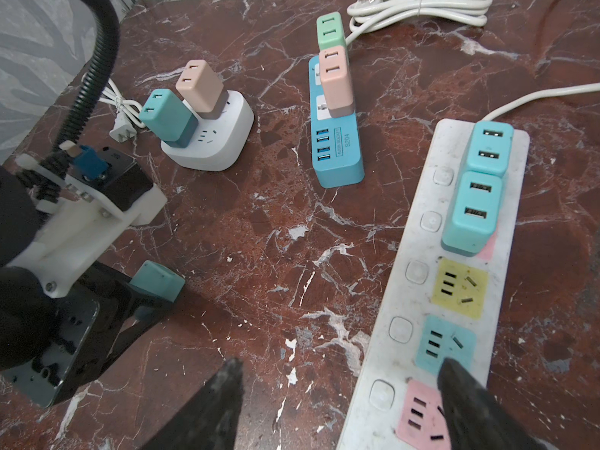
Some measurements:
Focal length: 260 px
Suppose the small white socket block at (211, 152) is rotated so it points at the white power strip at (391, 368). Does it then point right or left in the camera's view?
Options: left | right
right
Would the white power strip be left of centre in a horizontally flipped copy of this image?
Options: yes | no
yes
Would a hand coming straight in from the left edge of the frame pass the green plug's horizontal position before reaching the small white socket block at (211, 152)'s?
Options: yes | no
no
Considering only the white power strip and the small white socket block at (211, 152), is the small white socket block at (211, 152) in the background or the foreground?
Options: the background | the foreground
the background
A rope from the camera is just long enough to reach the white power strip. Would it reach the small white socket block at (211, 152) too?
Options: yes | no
no
